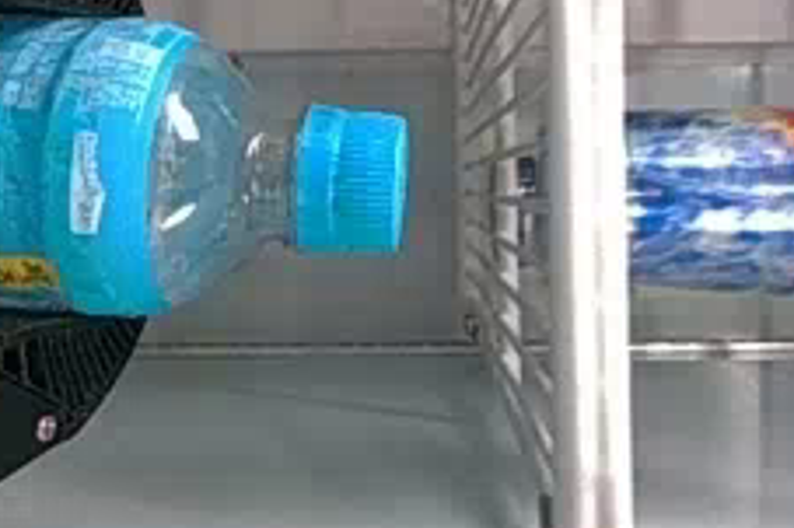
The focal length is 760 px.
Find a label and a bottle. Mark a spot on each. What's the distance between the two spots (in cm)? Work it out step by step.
Label: at (19, 274), depth ≈ 15.0 cm
Bottle: at (40, 166), depth ≈ 14.3 cm
Offset in the image plane ≈ 2.3 cm
Depth offset = 15.0 − 14.3 = 0.7 cm
Straight-line distance = √(offset in the image plane² + depth offset²) = √(2.3² + 0.7²) = 2.4 cm
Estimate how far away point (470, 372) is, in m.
0.413
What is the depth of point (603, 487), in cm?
15.1
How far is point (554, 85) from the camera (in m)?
0.155
